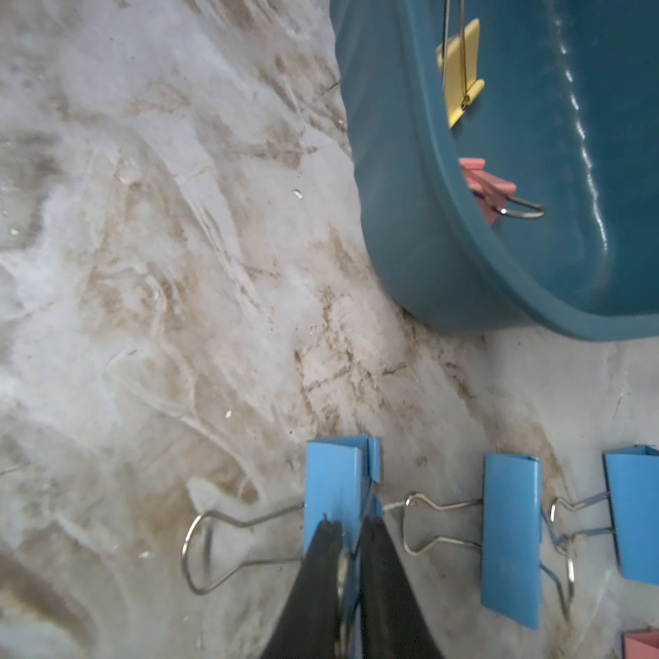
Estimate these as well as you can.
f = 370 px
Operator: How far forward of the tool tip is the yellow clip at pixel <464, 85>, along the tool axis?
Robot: 12.5 centimetres.
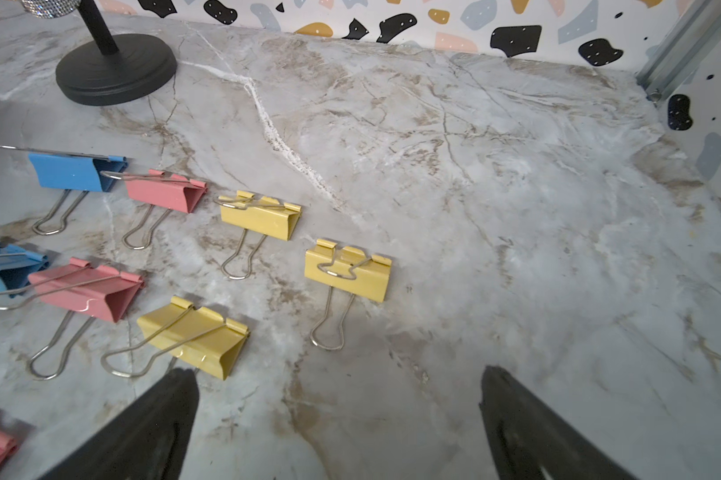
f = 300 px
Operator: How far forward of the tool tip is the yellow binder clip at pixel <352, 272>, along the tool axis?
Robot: 7.9 centimetres.
